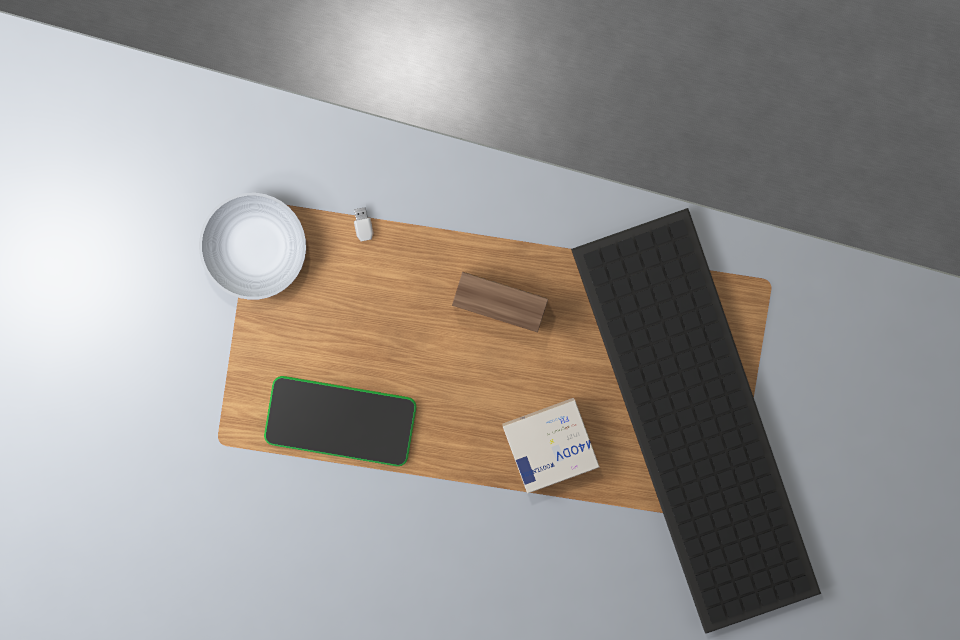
Operator: Camera-to-phone at (340, 421) range? Give it in feet.
Robot: That's 5.0ft.
Operator: From this vantage point, how far off is point (450, 83)? Give it in feet.
Robot: Approximately 7.3ft.
Operator: Give me the range from the camera to the plug at (363, 225). Give it in feet.
Robot: It's about 5.0ft away.
